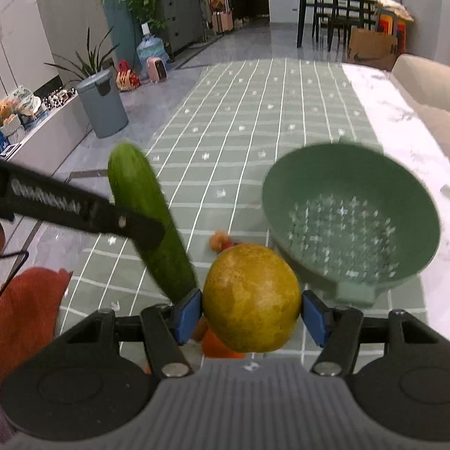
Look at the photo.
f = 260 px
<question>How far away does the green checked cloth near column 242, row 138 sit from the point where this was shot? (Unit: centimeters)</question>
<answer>46.0 centimeters</answer>
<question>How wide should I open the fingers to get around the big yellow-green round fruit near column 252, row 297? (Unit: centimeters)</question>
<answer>5.0 centimeters</answer>
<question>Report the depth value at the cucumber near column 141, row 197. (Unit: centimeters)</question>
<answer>14.9 centimeters</answer>
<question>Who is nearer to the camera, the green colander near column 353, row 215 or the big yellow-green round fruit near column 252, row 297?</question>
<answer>The big yellow-green round fruit</answer>
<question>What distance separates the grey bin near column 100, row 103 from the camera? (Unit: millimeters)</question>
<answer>1198 millimeters</answer>
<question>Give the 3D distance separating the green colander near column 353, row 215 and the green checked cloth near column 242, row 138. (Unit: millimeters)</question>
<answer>252 millimeters</answer>
